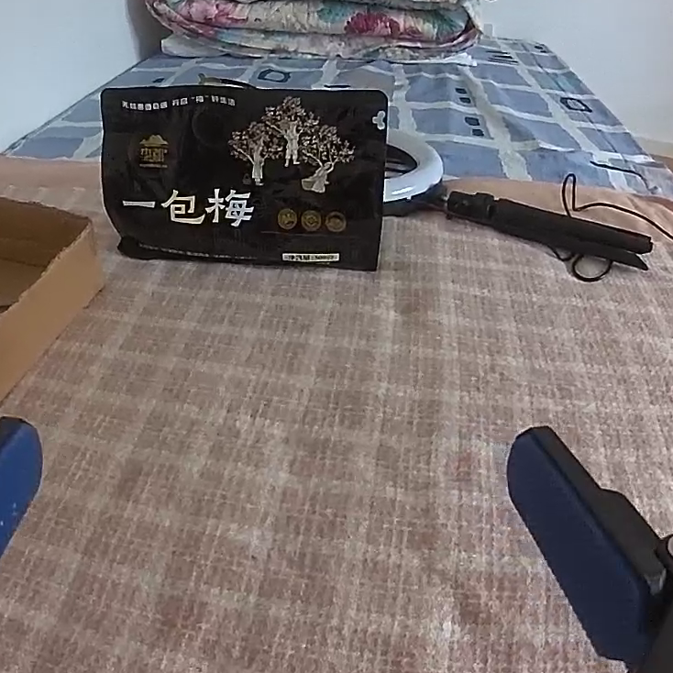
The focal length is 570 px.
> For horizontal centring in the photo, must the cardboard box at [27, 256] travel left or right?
Right.
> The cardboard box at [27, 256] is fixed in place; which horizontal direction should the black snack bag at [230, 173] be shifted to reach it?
Left.
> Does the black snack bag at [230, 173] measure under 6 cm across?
Nope.
